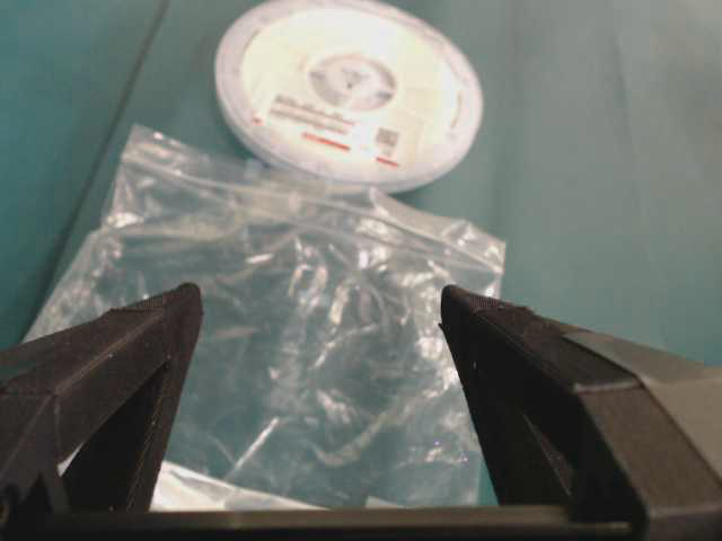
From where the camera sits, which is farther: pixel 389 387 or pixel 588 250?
pixel 588 250

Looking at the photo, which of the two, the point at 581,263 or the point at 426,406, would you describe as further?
the point at 581,263

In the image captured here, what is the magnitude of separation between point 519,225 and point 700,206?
5.11 inches

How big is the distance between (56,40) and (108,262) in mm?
172

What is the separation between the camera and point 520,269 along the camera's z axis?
40.2 cm

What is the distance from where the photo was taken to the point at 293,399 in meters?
0.335

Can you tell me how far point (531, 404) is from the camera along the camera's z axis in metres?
0.102

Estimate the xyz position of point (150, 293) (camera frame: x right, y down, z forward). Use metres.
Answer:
(-0.095, 0.013, 0.346)

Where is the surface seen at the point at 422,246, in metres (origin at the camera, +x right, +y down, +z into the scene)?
(0.041, -0.011, 0.396)

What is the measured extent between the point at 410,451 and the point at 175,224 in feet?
0.538

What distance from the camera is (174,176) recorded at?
389 millimetres

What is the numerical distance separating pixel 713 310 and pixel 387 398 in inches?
8.11

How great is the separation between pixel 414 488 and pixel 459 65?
0.279m

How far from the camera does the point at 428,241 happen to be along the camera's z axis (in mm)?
399

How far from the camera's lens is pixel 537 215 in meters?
0.426

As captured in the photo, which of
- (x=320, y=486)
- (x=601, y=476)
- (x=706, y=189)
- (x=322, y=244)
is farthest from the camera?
(x=706, y=189)

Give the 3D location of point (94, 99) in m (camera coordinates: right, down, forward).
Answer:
(-0.147, -0.097, 0.415)

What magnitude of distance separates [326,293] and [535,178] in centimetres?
16.2

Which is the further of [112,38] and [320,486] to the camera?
[112,38]

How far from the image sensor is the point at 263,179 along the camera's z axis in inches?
15.73

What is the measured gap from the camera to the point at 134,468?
0.123 meters

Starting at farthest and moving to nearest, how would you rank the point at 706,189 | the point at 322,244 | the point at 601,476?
the point at 706,189
the point at 322,244
the point at 601,476

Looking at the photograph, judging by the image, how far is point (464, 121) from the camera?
0.446 m
